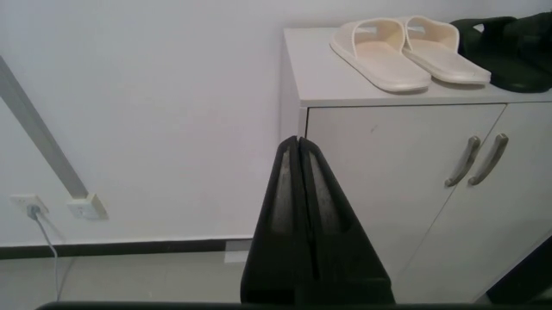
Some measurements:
[request] Camera distance of the point at 76,23?
A) 0.078 m
B) 0.151 m
C) 0.292 m
D) 0.564 m
[reply] D
[request] I'd like the distance from the camera to the cabinet located at 389,172.
A) 4.271 m
B) 0.445 m
C) 0.946 m
D) 2.011 m
[reply] B
[request] Please report the distance between the lens and the point at 323,112.
A) 0.362 m
B) 0.730 m
[reply] A
